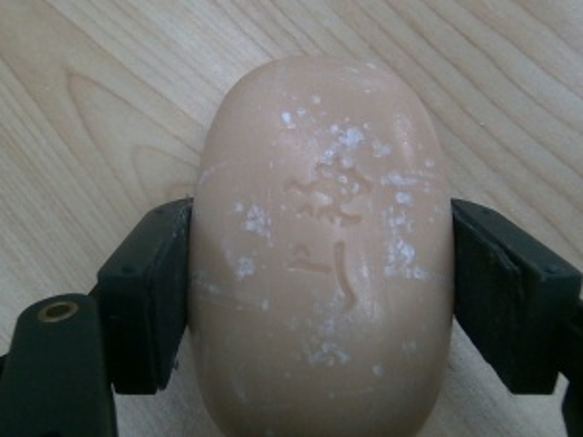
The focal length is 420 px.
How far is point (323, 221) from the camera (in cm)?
7.0
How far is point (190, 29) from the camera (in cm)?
12.2
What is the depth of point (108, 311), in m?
0.065
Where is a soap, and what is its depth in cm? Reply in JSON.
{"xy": [321, 298], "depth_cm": 6.7}
